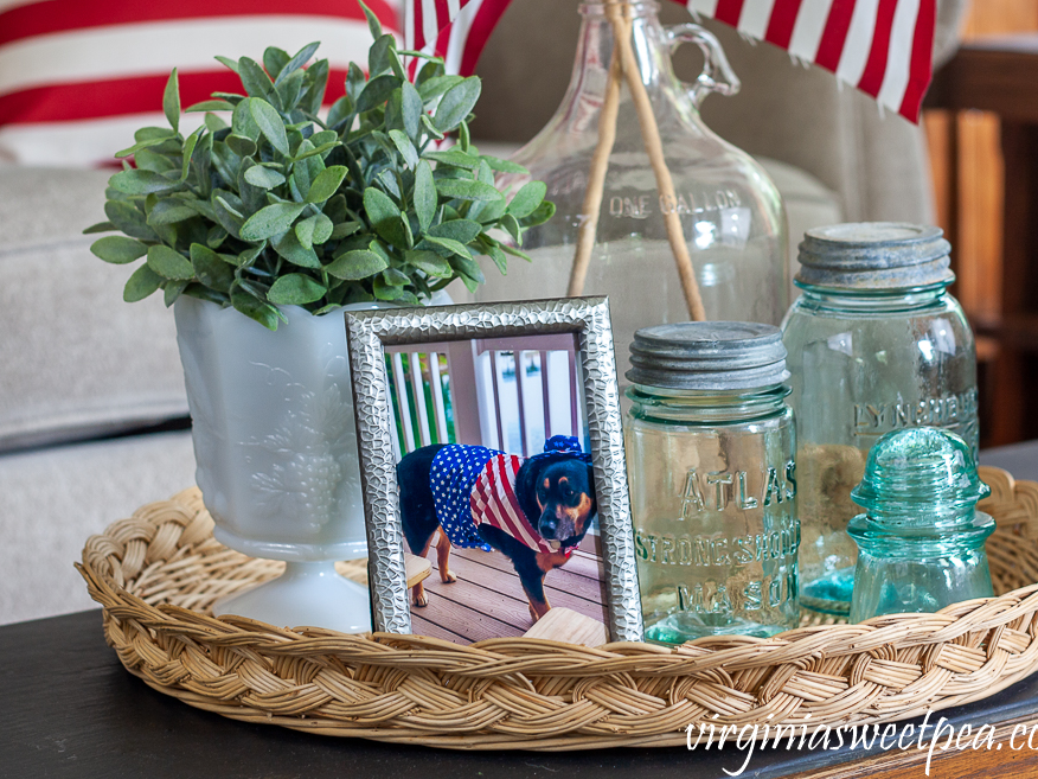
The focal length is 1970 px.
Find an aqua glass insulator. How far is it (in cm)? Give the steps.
Location: (918, 525)
Edge pixels: (909, 611), (930, 428)
Apparent size = √((930 - 909)² + (611 - 428)²) = 184 px
True size ≈ 8.3 cm
Distance = focal length × true size / apparent size = 1970 × 8.3 / 184 = 88.9 cm
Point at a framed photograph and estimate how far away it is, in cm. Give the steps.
Location: (494, 471)
Edge pixels: (456, 307), (532, 634)
Apparent size = √((532 - 456)² + (634 - 307)²) = 336 px
True size ≈ 14.9 cm
Distance = focal length × true size / apparent size = 1970 × 14.9 / 336 = 87.4 cm
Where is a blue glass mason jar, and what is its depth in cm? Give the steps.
Location: (869, 376)
Edge pixels: (819, 611), (901, 223)
Apparent size = √((901 - 819)² + (611 - 223)²) = 397 px
True size ≈ 19.7 cm
Distance = focal length × true size / apparent size = 1970 × 19.7 / 397 = 97.8 cm
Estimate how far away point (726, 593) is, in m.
0.912
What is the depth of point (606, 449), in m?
0.870
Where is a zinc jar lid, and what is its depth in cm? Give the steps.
Location: (707, 356)
Edge pixels: (629, 357), (785, 355)
Apparent size = √((785 - 629)² + (357 - 355)²) = 156 px
True size ≈ 6.9 cm
Distance = focal length × true size / apparent size = 1970 × 6.9 / 156 = 87.1 cm
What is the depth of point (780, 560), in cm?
91.7
